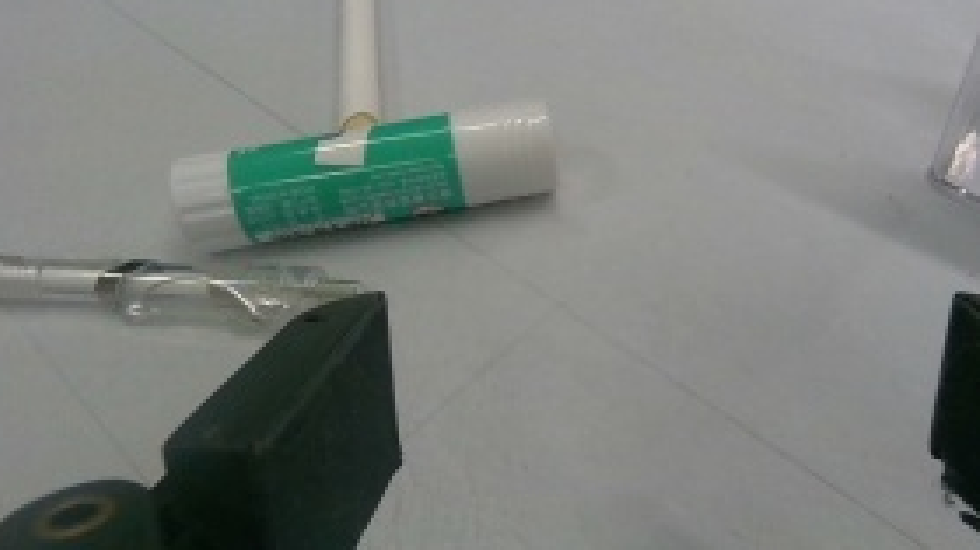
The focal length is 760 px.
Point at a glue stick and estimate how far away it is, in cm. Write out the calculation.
Position in the image: (446, 162)
Opposite edges: (177, 208), (550, 144)
Size in pixels = sqrt((550 - 177)^2 + (208 - 144)^2) = 378 px
Physical size: about 9.4 cm
Distance = focal length * physical size / size in pixels = 760 * 9.4 / 378 = 18.9 cm
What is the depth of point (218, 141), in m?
0.24
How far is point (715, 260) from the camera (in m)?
0.20
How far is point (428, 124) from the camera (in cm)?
19.7
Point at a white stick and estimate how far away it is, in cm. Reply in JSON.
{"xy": [358, 106], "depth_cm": 23.2}
